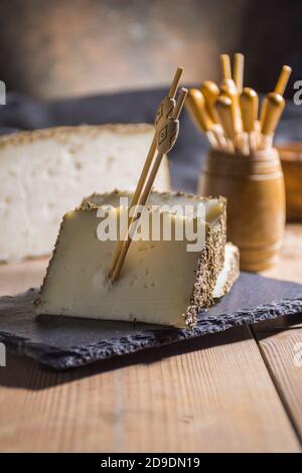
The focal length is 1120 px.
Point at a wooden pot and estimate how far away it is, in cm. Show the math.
Pixel: (250, 202)
Edges: (236, 155), (269, 267)
Size in the image = sqrt((269 - 236)^2 + (267 - 155)^2) = 117 px
Physical size ≈ 6.8 cm
Depth = focal length * physical size / size in the image = 1120 * 6.8 / 117 = 65.1 cm
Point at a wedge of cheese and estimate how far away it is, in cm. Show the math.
Pixel: (145, 266)
Edges: (44, 280), (238, 254)
Size in the image = sqrt((238 - 44)^2 + (280 - 254)^2) = 196 px
Physical size ≈ 9.3 cm
Depth = focal length * physical size / size in the image = 1120 * 9.3 / 196 = 53.1 cm
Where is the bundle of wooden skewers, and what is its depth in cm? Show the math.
Pixel: (237, 110)
Edges: (186, 101), (280, 117)
Size in the image = sqrt((280 - 186)^2 + (117 - 101)^2) = 95 px
Physical size ≈ 5.4 cm
Depth = focal length * physical size / size in the image = 1120 * 5.4 / 95 = 63.7 cm
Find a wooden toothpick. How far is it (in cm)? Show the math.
Pixel: (141, 196)
Edges: (111, 281), (179, 75)
Size in the image = sqrt((179 - 111)^2 + (281 - 75)^2) = 217 px
Physical size ≈ 10.0 cm
Depth = focal length * physical size / size in the image = 1120 * 10.0 / 217 = 51.6 cm
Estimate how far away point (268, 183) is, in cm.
64.9
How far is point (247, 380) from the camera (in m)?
0.498
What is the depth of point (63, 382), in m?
0.492
